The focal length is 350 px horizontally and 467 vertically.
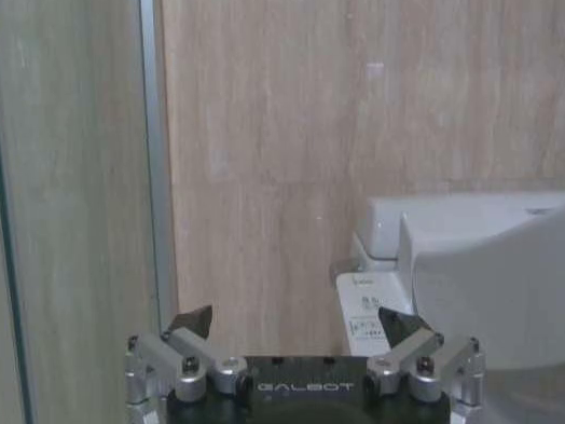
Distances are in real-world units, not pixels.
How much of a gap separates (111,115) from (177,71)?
15.0 cm

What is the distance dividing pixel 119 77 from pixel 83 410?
1.786ft

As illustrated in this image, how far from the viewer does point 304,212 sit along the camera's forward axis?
2.413 ft

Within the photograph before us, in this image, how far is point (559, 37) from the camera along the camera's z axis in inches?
27.47

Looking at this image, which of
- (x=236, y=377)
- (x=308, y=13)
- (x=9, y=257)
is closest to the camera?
(x=236, y=377)

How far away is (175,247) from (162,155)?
0.481 feet

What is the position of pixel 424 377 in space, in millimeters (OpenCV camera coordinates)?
(50, 44, 124)

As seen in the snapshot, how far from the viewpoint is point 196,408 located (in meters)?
0.125

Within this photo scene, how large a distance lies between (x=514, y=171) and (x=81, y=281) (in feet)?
3.064

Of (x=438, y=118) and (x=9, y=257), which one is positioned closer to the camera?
(x=9, y=257)

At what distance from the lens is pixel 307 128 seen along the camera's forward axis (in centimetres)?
71.8

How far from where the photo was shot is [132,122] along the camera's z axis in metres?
0.707

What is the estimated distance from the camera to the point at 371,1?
686 mm

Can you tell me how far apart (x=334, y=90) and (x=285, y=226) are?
0.231 metres

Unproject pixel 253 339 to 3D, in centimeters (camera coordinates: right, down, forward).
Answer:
(-6.0, 20.3, 75.2)

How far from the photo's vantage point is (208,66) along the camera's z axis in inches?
27.64

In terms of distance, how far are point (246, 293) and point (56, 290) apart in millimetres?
407

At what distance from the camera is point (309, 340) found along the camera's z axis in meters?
0.755

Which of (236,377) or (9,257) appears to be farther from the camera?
(9,257)

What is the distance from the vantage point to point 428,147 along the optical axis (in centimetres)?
72.6

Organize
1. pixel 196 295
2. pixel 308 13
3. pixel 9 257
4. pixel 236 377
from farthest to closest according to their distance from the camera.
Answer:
pixel 196 295 > pixel 308 13 > pixel 9 257 > pixel 236 377

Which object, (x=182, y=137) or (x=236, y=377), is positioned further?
(x=182, y=137)

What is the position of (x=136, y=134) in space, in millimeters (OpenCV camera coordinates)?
(-293, -117, 706)
